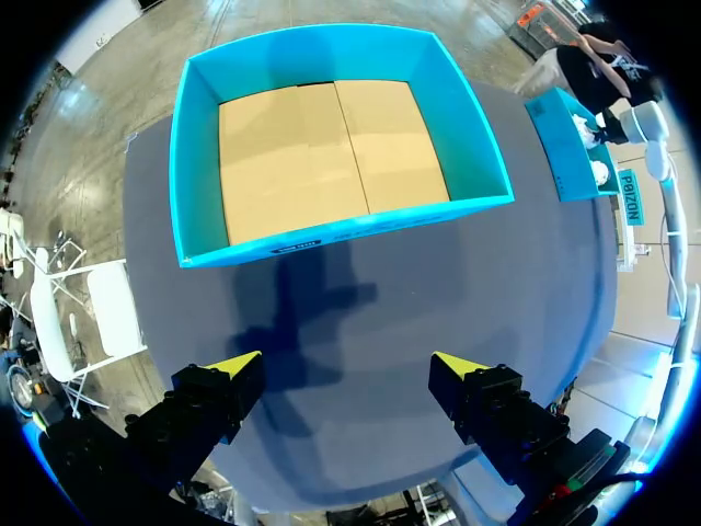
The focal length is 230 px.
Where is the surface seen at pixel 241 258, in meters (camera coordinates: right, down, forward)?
(-0.112, -0.011, 0.225)

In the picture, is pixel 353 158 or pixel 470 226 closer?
pixel 353 158

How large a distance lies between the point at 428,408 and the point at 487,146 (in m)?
0.45

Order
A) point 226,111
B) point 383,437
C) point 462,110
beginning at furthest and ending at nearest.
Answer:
point 383,437 > point 226,111 > point 462,110

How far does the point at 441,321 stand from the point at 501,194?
0.742 feet

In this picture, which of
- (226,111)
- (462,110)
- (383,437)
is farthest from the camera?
(383,437)

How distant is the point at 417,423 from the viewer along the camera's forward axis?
1.206 ft

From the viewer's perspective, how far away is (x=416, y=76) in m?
0.30

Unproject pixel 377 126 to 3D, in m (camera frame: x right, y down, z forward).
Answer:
(0.048, -0.235, 0.331)

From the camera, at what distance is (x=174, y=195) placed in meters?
0.17

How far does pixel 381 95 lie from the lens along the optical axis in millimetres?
328

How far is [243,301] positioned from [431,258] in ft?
0.98

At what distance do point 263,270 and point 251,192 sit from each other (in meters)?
0.12

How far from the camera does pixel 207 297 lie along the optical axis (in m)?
0.31

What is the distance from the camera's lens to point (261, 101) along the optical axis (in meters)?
0.30

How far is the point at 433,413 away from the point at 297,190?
472mm

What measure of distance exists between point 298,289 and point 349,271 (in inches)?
3.13

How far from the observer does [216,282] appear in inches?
12.20

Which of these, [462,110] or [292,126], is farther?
[292,126]

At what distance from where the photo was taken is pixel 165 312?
297 millimetres

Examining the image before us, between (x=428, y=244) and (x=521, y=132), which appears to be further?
(x=521, y=132)

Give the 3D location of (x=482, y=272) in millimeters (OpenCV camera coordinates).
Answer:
(244, 7, 372)

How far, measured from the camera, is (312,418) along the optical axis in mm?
339
